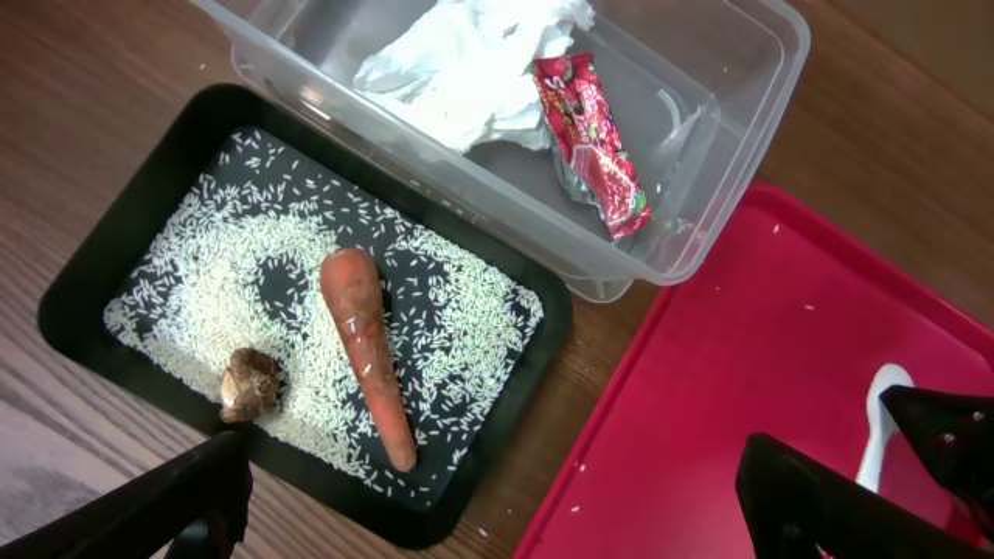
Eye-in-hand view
- Should you shift left or right to be lined up with the carrot at (365, 350)?
A: right
B: left
- B: left
- I need to center on the black bin at (93, 266). Shift left or right?
A: right
B: left
- B: left
- Measured only along the gripper's pointing direction, how far away from the fingertips is the black bin at (93, 266)?
A: 19.9 cm
B: 43.0 cm
C: 93.0 cm
D: 201.2 cm
- A: 19.9 cm
- How much more must the gripper move forward for its fingers to be level with the carrot at (365, 350)?
A: 18.9 cm
B: 12.9 cm
- A: 18.9 cm
